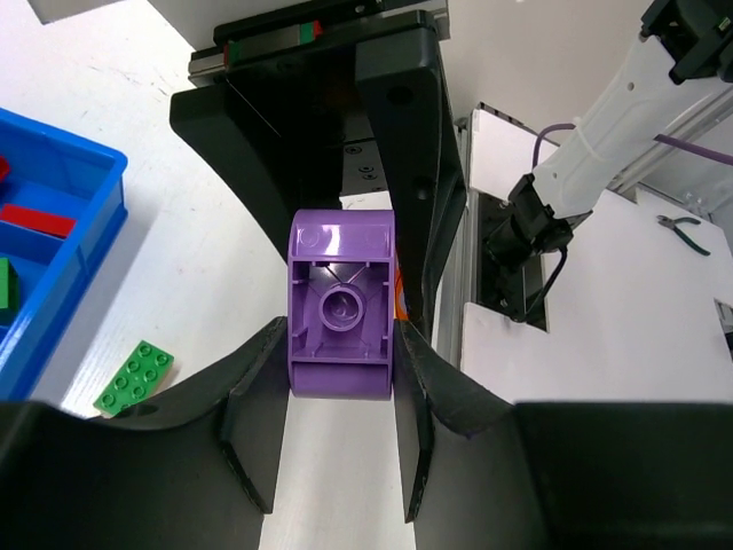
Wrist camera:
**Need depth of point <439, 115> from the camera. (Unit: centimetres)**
It's about 12.4 centimetres away.

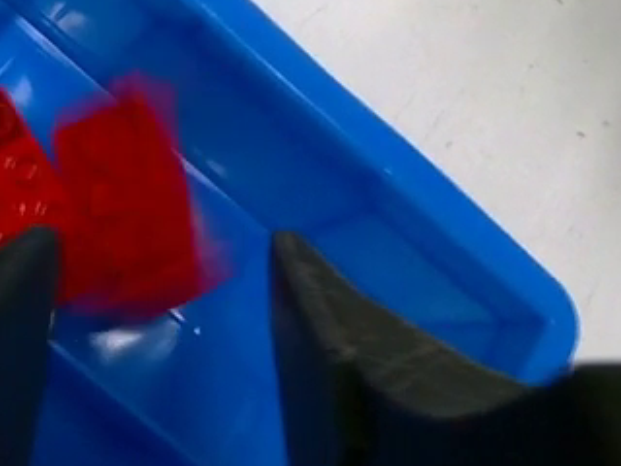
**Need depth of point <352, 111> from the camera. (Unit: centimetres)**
It's about 19.5 centimetres away.

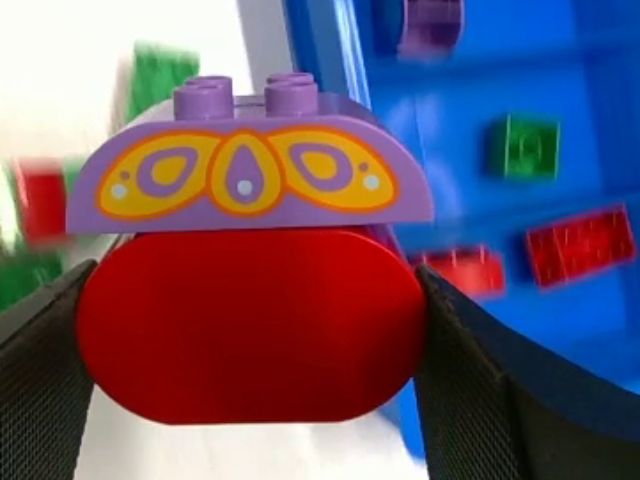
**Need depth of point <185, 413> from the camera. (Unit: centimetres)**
It's about 13.0 centimetres away.

